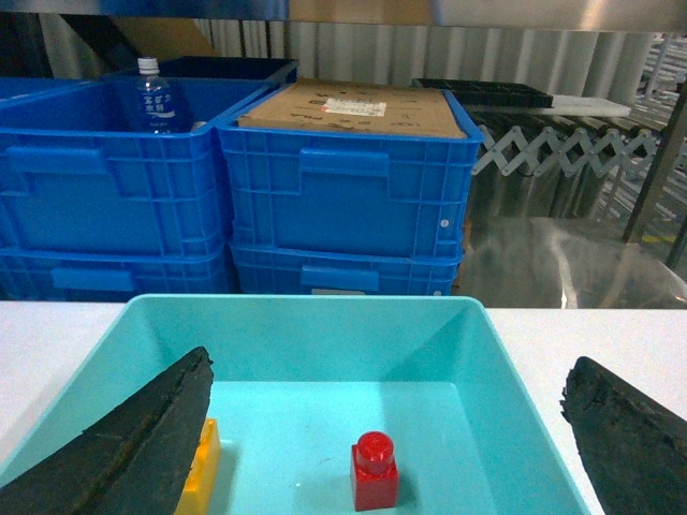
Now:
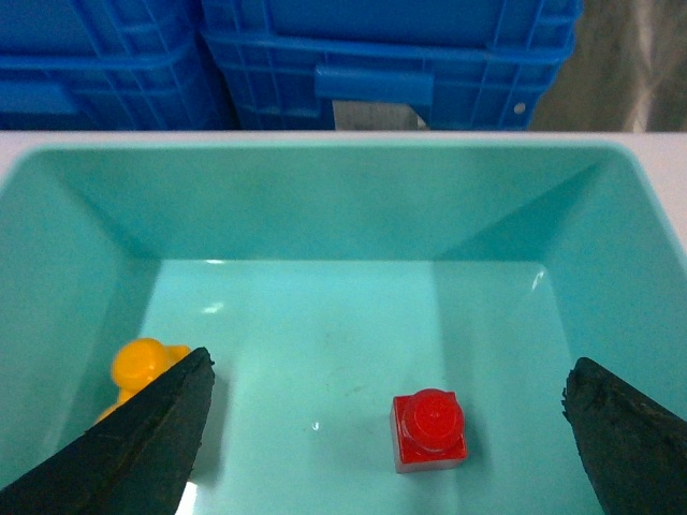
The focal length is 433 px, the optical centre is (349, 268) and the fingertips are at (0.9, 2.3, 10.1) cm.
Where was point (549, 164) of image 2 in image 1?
[438, 310]
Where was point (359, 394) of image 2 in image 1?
[328, 462]
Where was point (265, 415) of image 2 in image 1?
[261, 479]
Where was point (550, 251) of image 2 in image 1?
[454, 373]
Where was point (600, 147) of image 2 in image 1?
[463, 299]
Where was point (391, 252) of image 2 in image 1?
[351, 373]
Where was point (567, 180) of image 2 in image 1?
[450, 321]
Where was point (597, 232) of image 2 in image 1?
[473, 359]
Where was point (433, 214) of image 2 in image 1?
[376, 345]
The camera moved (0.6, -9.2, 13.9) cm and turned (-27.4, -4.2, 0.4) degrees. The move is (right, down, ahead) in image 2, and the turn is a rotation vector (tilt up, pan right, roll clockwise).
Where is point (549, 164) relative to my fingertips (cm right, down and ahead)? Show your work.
Same point in image 1: (438, 310)
Lens distortion: small
Corrected for the turn = (438, 310) rotated by (27.4, 4.2, -0.4) degrees = (480, 92)
Disparity in y = 92 − 164 = -72 px
Pixels from centre = 92 − 268 = -176 px
Depth = (focal length × move down − pixels from centre × move ahead) / disparity = (433 × (-9.2) − (-176) × 13.9) / (-72) = (-3983.6 − (-2446.4)) / (-72) = -1537.2 / (-72) = 21.4 cm
Right of the camera = (x − centre x) × depth / focal length = (549 − 349) × 21.4 / 433 = 9.9 cm
Down from the camera = (y − centre y) × depth / focal length = (164 − 268) × 21.4 / 433 = -5.1 cm
From the fingertips = (right, down, depth) − fingertips = (9.9, -5.1, 21.4) − (0.9, 2.3, 10.1) = (9.0, -7.4, 11.3) cm
Between the fingers? no
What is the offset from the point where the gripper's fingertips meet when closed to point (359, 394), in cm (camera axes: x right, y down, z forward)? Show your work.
Same point in image 1: (328, 462)
Lens distortion: small
Corrected for the turn = (328, 462) rotated by (27.4, 4.2, -0.4) degrees = (361, 243)
Disparity in y = 243 − 394 = -151 px
Pixels from centre = 243 − 268 = -25 px
Depth = (focal length × move down − pixels from centre × move ahead) / disparity = (433 × (-9.2) − (-25) × 13.9) / (-151) = (-3983.6 − (-347.5)) / (-151) = -3636.1 / (-151) = 24.1 cm
Right of the camera = (x − centre x) × depth / focal length = (359 − 349) × 24.1 / 433 = 0.6 cm
Down from the camera = (y − centre y) × depth / focal length = (394 − 268) × 24.1 / 433 = 7.0 cm
From the fingertips = (right, down, depth) − fingertips = (0.6, 7.0, 24.1) − (0.9, 2.3, 10.1) = (-0.3, 4.7, 14.0) cm
Between the fingers? no
